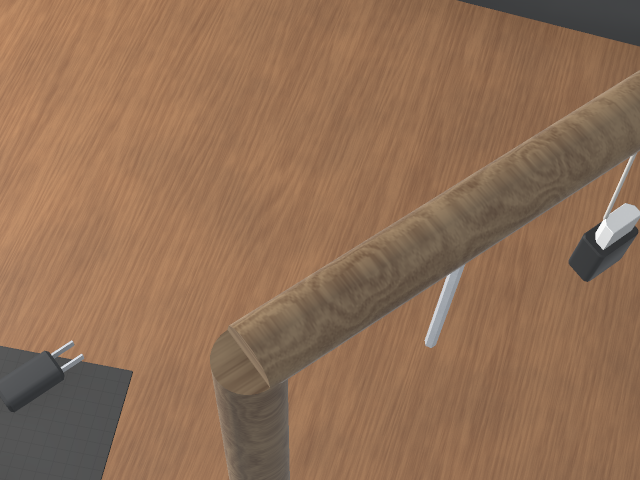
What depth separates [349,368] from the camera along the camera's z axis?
0.832m

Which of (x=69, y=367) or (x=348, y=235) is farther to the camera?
(x=348, y=235)

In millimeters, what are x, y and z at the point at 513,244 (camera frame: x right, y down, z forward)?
(144, 3, 882)

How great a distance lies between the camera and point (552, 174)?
0.386 meters

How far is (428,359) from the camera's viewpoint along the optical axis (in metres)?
0.836

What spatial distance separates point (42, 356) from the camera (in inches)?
31.94

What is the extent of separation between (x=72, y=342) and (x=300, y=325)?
1.629 feet

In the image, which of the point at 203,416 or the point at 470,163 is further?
the point at 470,163

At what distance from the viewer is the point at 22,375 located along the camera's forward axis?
31.66 inches

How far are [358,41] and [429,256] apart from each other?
0.625m

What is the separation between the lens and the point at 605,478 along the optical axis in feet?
2.611

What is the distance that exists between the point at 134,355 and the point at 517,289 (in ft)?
0.919

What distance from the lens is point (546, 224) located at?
89.1 centimetres

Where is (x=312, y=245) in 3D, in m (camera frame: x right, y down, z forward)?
(-0.006, 0.004, 0.879)

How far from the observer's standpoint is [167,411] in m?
0.814

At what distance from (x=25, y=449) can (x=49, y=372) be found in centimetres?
5.3

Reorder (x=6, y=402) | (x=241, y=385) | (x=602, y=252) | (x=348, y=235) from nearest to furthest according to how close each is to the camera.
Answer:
(x=241, y=385) < (x=602, y=252) < (x=6, y=402) < (x=348, y=235)

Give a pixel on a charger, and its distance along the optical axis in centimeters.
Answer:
(34, 378), 80.3 centimeters
